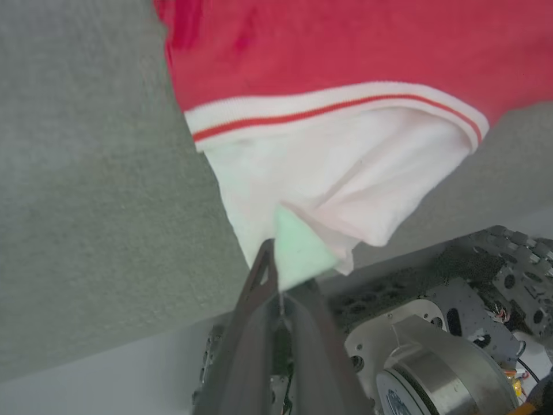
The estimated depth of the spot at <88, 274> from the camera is 16.5 cm.
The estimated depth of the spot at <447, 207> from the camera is 22.4 cm.
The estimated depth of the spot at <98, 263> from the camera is 16.5 cm.
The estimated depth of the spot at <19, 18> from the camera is 13.4 cm.
